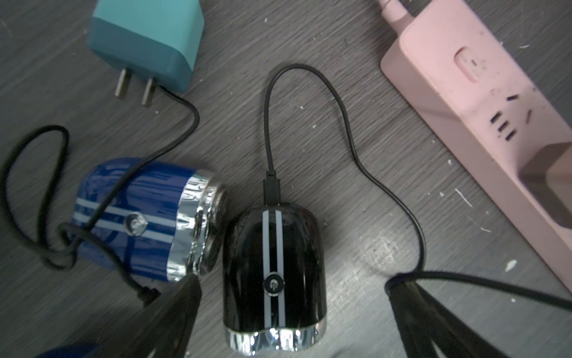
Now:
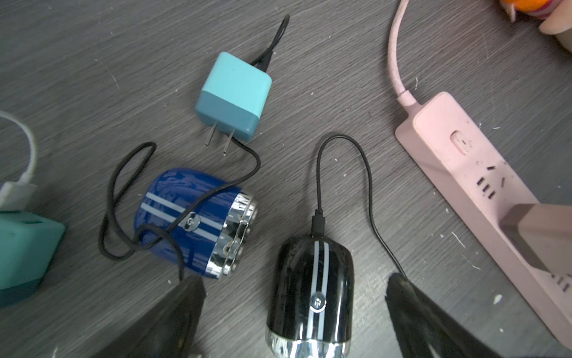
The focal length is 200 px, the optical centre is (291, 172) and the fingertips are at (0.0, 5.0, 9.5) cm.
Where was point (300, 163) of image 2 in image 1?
[255, 115]
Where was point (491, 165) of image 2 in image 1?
[513, 93]
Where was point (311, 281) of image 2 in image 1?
[262, 261]
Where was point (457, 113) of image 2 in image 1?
[465, 21]
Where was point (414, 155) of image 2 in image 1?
[405, 91]
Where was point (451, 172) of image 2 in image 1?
[454, 109]
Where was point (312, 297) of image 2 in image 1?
[267, 280]
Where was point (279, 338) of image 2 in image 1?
[235, 333]
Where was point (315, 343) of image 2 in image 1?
[277, 332]
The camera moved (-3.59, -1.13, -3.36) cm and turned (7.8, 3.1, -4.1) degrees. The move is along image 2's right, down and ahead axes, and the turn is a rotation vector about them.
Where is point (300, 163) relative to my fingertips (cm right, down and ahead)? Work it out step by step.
Same point in image 1: (255, 115)
Lens distortion: small
Corrected for the turn = (255, 115) rotated by (-7.8, -3.1, 4.1) degrees = (248, 140)
Parallax in x = 248 - 300 = -52 px
Pixels from centre = 248 - 291 = -43 px
Depth = (focal length * move right - pixels from centre * move ahead) / parallax = (200 * (-3.59) - (-43) * (-3.36)) / (-52) = (-718 - 144.48) / (-52) = -862.48 / (-52) = 16.6 cm
Right of the camera = (x - centre x) * depth / focal length = (300 - 291) * 16.6 / 200 = 0.7 cm
Down from the camera = (y - centre y) * depth / focal length = (163 - 172) * 16.6 / 200 = -0.7 cm
From the fingertips = (right, down, depth) - fingertips = (0.7, -0.7, 16.6) - (0.0, 5.0, 9.5) = (0.7, -5.7, 7.1) cm
If I closed now, would that point be between the fingertips? no
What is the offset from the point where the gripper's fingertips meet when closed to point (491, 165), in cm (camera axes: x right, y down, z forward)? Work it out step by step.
Same point in image 1: (513, 93)
Lens distortion: small, but non-square pixels can throw off triangulation
Depth by eye ~ 15.4 cm
Right of the camera = (x - centre x) * depth / focal length = (491 - 291) * 15.4 / 200 = 15.4 cm
Down from the camera = (y - centre y) * depth / focal length = (165 - 172) * 15.4 / 200 = -0.5 cm
From the fingertips = (right, down, depth) - fingertips = (15.4, -0.5, 15.4) - (0.0, 5.0, 9.5) = (15.4, -5.5, 5.9) cm
If I closed now, would that point be between the fingertips? no
